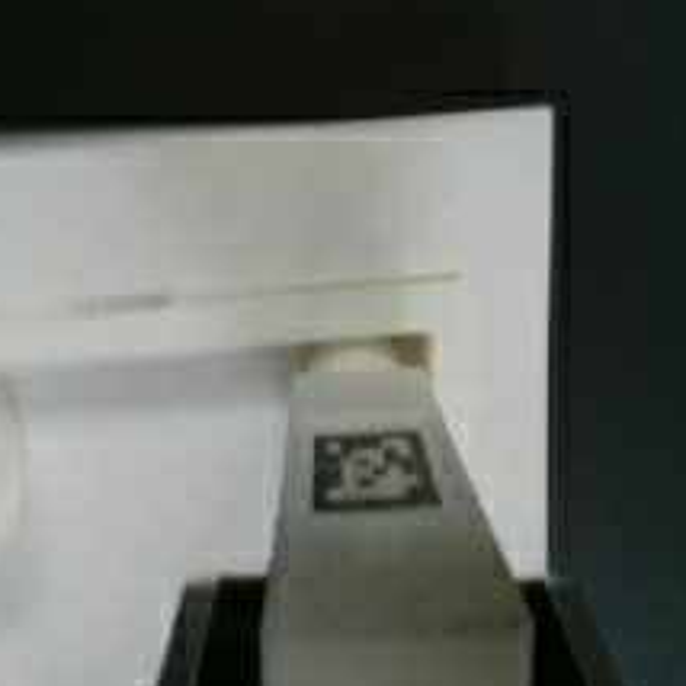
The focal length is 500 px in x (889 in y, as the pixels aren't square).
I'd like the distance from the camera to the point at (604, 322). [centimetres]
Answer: 14.4cm
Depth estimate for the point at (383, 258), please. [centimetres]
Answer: 11.5cm
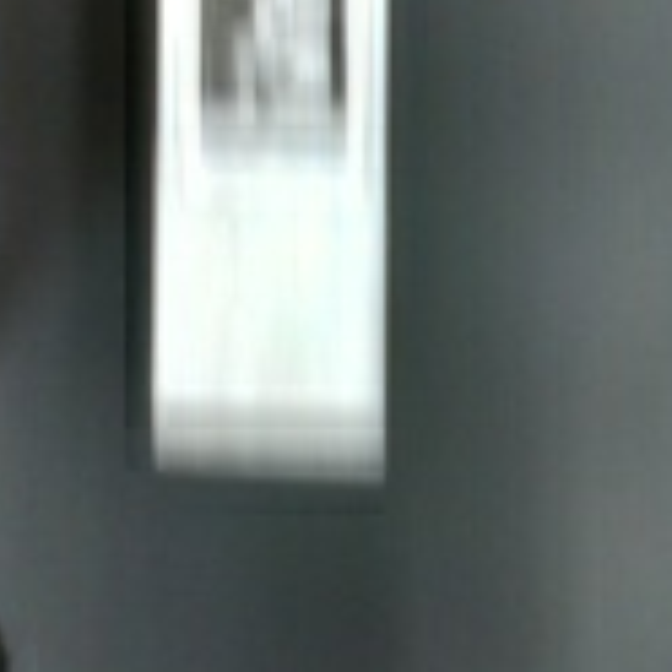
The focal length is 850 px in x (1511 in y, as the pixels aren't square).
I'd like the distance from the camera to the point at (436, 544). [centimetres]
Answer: 14.4cm
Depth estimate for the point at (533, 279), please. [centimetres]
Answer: 14.5cm
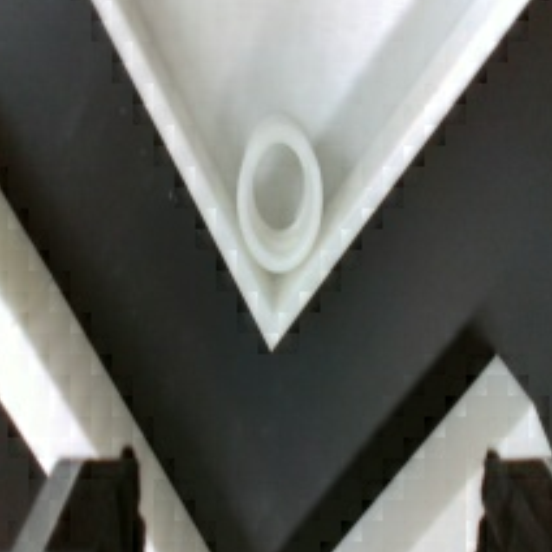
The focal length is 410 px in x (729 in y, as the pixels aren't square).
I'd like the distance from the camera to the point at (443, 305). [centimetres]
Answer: 19.5cm
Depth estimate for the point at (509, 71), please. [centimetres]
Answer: 17.7cm
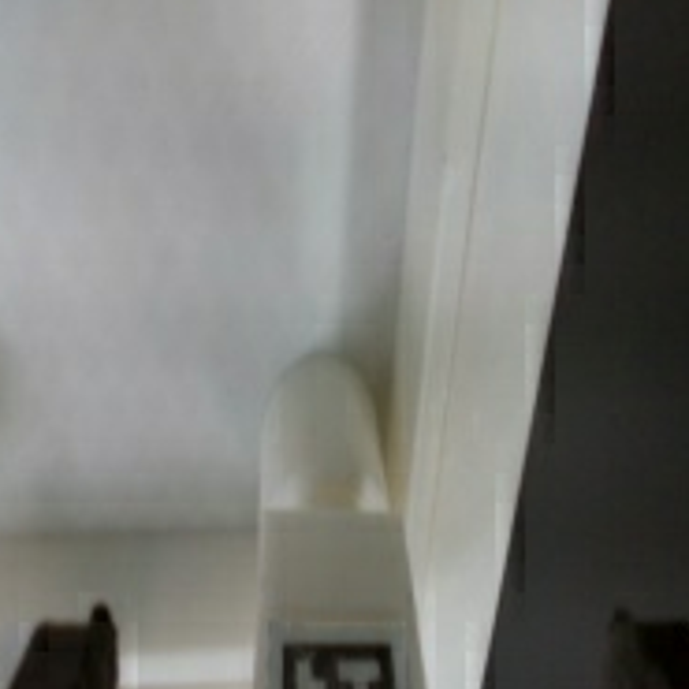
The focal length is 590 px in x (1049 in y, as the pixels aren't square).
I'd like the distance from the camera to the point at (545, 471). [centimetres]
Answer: 23.6cm
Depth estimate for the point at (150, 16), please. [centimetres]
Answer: 13.6cm
